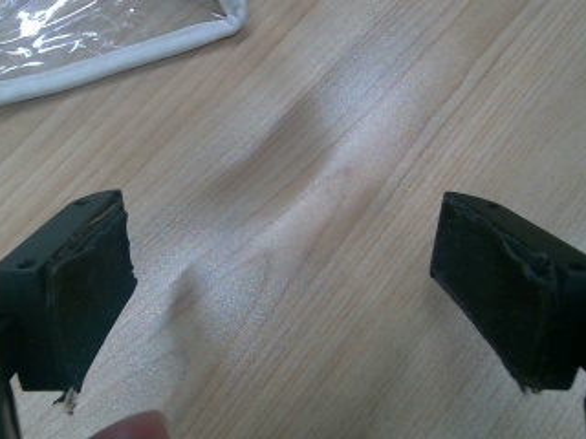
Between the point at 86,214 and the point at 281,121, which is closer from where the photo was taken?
the point at 86,214

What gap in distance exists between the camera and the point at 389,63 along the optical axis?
15.6 centimetres

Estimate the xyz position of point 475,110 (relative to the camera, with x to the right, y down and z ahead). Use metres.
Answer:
(0.065, -0.039, 0.149)

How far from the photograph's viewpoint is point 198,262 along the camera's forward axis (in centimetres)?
12.9

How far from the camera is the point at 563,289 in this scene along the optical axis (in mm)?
70

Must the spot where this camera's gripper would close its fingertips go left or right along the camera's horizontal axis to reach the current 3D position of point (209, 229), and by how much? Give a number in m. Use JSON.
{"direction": "left", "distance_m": 0.028}

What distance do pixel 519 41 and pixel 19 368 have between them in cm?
19.0

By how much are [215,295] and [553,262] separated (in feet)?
0.29

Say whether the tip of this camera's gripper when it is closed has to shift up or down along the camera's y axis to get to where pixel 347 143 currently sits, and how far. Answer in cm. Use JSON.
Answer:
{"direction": "up", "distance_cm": 2.9}

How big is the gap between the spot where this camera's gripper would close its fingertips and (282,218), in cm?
2.3

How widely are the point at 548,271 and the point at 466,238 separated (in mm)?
22

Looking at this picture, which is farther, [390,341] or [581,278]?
[390,341]

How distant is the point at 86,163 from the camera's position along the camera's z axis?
0.14m

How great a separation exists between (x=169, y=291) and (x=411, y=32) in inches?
5.30

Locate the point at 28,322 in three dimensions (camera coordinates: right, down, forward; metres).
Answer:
(-0.047, 0.018, 0.066)

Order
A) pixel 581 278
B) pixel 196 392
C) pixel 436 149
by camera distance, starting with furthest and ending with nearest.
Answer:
pixel 436 149, pixel 196 392, pixel 581 278

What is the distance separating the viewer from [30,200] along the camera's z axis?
13.4cm

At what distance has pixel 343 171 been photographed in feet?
0.46

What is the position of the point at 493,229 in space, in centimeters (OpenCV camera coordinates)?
(4.0, 0.2, 8.4)

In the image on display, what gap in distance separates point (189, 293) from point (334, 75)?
97 mm

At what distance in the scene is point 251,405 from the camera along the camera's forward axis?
11.5 centimetres

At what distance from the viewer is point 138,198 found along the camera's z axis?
5.34 inches

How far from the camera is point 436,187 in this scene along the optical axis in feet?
0.46

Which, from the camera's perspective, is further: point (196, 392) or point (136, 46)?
point (136, 46)

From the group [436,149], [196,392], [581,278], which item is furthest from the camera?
[436,149]

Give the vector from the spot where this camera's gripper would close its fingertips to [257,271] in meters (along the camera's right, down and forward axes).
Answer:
(-0.011, 0.015, 0.016)

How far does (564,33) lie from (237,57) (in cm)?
12.6
